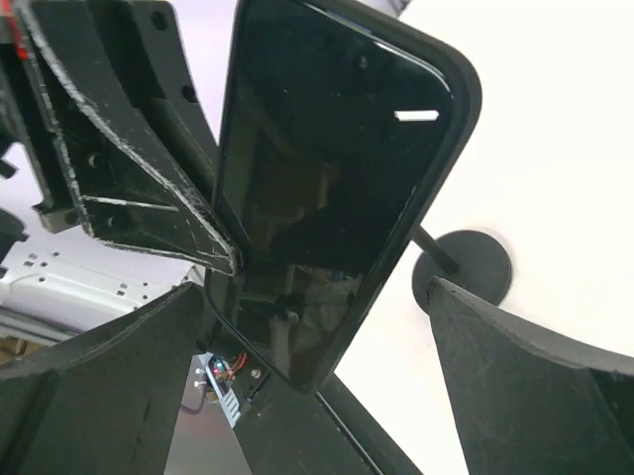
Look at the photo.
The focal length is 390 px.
* **point (529, 383) distance from viewpoint:** 7.9 centimeters.
* **point (529, 383) distance from point (89, 113):** 16.2 centimeters.
* **point (405, 321) camera distance:** 45.6 centimeters.
